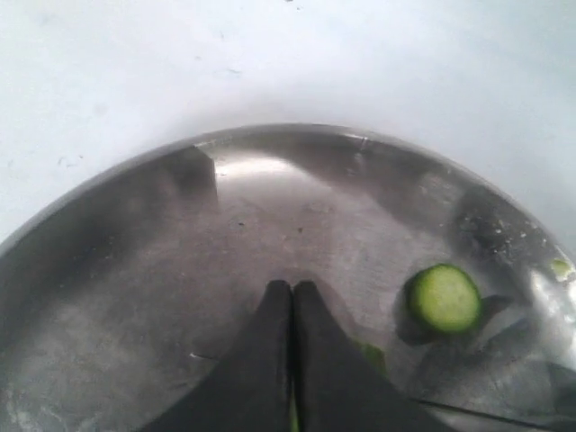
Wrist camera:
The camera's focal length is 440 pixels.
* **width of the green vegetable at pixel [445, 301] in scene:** 2.7 centimeters
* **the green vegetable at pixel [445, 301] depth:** 16.5 centimeters
